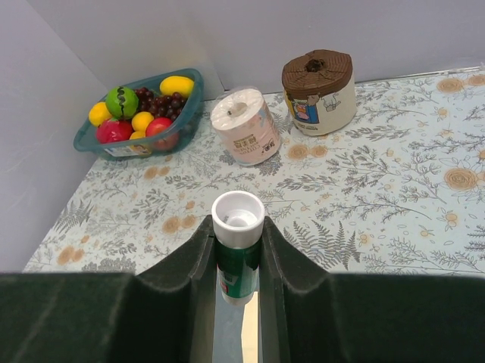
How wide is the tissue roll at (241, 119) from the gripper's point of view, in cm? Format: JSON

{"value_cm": 10.0}

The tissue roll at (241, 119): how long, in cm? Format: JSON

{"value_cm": 14.3}

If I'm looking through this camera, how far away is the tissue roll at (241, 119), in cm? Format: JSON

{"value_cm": 52.0}

